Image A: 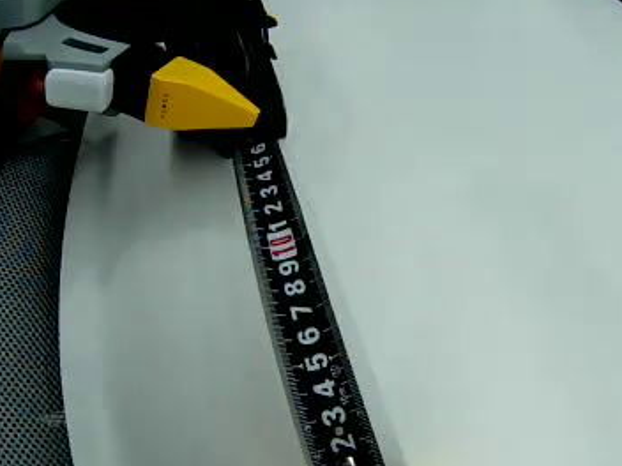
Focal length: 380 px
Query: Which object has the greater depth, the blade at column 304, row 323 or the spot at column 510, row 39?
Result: My answer is the spot at column 510, row 39.
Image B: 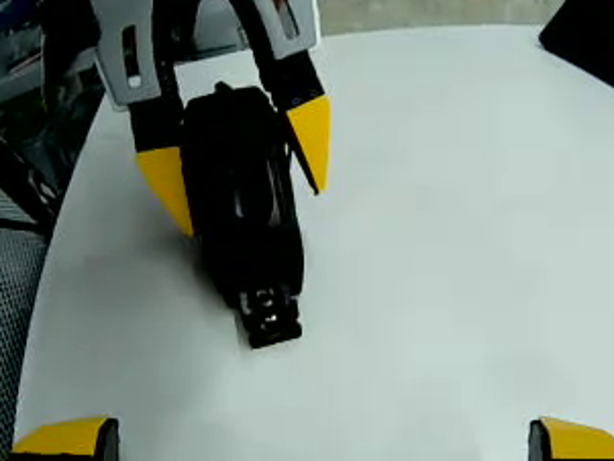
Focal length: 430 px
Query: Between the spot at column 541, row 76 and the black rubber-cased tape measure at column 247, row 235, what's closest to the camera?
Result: The nearer one is the black rubber-cased tape measure at column 247, row 235.
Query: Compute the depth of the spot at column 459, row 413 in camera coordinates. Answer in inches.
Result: 6.2 inches from the camera.
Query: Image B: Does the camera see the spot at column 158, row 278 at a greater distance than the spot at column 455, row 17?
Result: no
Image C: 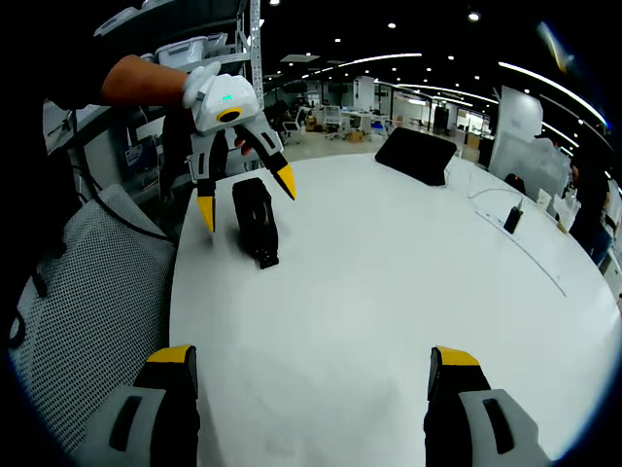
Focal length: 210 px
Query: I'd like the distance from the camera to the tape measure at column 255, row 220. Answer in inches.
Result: About 9.7 inches.
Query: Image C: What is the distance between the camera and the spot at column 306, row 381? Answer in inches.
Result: Its depth is about 5.6 inches.
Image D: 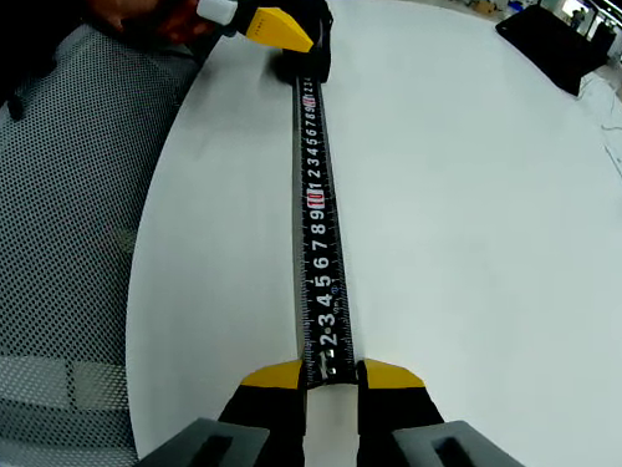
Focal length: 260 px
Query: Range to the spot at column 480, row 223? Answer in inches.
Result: I'd estimate 6.0 inches.
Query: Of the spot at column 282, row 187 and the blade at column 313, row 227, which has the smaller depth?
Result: Pretty sure it's the blade at column 313, row 227.
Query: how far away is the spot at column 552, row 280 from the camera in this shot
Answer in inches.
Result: Around 5.1 inches.
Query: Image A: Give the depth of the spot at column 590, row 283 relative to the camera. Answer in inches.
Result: 5.0 inches.
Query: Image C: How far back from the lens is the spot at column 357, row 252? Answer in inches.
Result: Approximately 10.3 inches.
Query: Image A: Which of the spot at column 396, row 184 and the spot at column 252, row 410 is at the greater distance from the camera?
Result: The farther one is the spot at column 396, row 184.
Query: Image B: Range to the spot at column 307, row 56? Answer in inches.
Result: 7.4 inches from the camera.
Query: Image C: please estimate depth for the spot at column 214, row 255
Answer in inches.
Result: Around 10.5 inches.
